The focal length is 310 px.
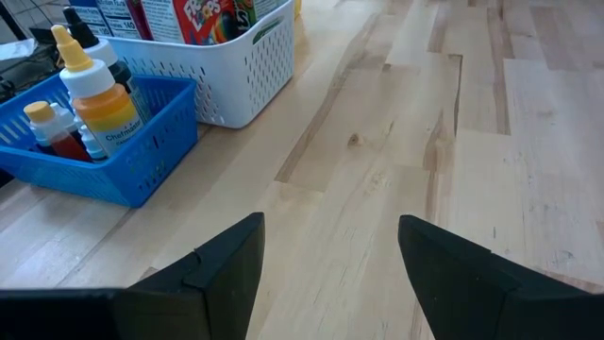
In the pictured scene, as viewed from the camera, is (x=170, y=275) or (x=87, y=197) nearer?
(x=170, y=275)

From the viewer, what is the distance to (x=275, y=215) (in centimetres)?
22.0

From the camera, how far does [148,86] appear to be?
0.270 m

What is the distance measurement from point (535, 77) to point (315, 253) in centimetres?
31.2

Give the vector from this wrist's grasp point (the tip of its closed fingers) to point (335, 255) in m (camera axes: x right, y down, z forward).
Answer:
(0.009, 0.033, 0.084)

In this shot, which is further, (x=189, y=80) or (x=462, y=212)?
(x=189, y=80)

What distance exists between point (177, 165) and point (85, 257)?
0.314 ft

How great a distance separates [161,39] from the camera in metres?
0.259

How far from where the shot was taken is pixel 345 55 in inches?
15.65

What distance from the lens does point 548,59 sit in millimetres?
351

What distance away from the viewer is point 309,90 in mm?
341

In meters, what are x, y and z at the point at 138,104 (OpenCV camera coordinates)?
(-0.137, -0.056, 0.249)

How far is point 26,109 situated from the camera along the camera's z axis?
9.05 inches

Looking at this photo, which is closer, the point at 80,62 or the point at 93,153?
the point at 80,62

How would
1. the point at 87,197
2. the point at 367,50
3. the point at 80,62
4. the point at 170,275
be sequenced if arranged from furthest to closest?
1. the point at 367,50
2. the point at 87,197
3. the point at 80,62
4. the point at 170,275

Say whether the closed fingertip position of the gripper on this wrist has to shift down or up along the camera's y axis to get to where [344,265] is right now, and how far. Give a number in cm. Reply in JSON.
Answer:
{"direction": "down", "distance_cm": 3.8}

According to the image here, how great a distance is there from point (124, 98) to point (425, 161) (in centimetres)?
23.1

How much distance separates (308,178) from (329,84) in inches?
5.90

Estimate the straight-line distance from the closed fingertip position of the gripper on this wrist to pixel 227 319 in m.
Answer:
0.050

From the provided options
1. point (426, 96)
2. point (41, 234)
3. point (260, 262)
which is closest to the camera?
point (260, 262)

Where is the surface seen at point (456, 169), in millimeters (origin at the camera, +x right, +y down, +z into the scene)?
(119, -3, 238)

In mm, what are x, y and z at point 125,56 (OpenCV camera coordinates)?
(-158, -103, 267)

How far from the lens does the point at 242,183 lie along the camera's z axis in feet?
0.804

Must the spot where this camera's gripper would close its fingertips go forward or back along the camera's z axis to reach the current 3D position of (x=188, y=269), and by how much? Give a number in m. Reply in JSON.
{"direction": "back", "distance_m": 0.044}

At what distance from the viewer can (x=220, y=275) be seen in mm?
66

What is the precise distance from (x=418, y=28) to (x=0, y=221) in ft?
1.691
